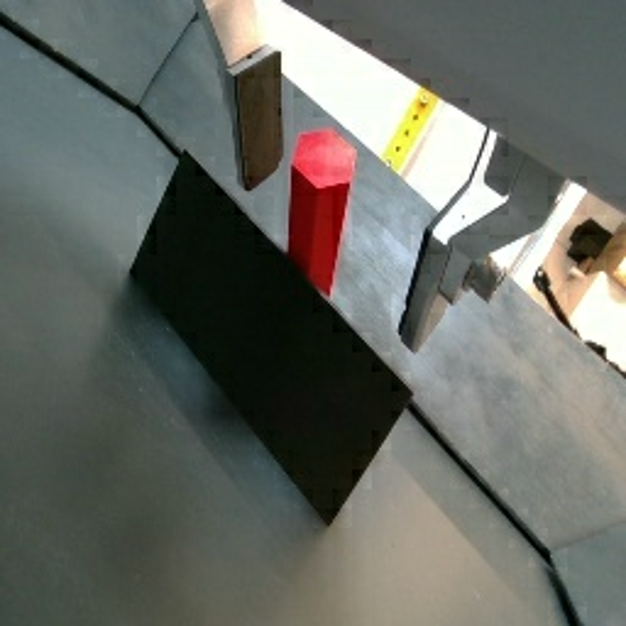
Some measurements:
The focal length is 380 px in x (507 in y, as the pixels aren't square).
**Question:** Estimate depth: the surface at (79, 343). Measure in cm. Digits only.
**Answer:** 11.7

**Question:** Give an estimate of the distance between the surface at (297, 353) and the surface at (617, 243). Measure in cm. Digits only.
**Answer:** 499.7

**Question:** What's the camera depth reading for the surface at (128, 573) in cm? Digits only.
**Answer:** 7.9

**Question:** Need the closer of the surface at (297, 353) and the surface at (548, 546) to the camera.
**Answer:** surface at (297, 353)

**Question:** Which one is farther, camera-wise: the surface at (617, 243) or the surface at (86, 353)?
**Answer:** surface at (617, 243)

